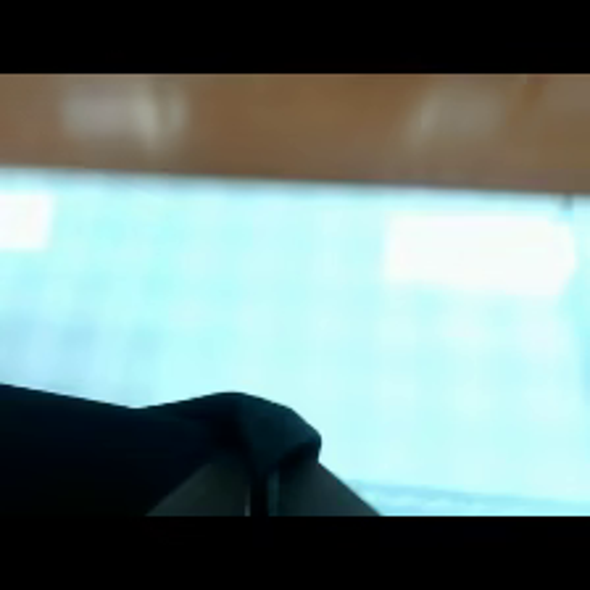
Prompt: I'd like to know the distance between the surface at 470,317 and the surface at 367,219.
1. 164 mm 2. 275 mm
Response: 1

Prompt: Order the surface at 564,364 and the surface at 177,190 by distance to the camera: which is closest?
1. the surface at 177,190 2. the surface at 564,364
Response: 2

Prompt: What's the range from the camera to the surface at 459,277?
1. 378 mm 2. 212 mm 3. 1204 mm 4. 675 mm
Response: 4

